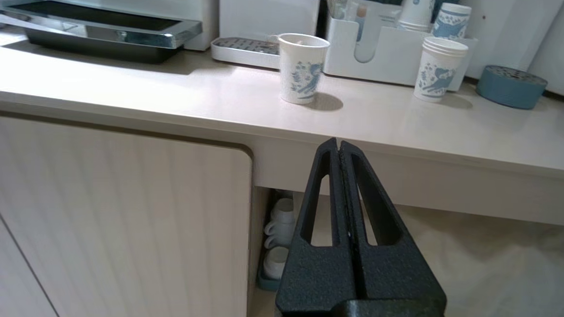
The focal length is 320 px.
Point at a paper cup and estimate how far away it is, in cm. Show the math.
Location: (303, 49)
Opposite edges: (280, 68), (322, 68)
Span in pixels = 322 − 280 = 42 px
True span ≈ 6.1 cm
Depth = focal length × true span ÷ span in pixels = 320 × 6.1 ÷ 42 = 46.5 cm
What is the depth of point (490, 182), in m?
0.46
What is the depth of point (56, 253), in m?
0.56
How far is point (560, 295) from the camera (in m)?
0.74
